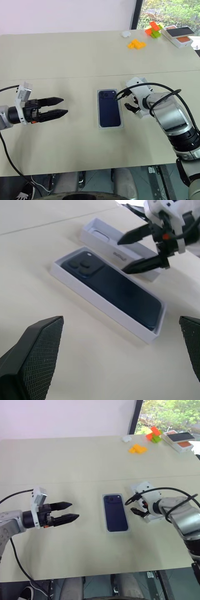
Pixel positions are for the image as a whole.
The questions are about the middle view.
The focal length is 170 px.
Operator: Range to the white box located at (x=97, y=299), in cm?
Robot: 23.1
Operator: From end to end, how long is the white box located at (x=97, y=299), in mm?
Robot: 166
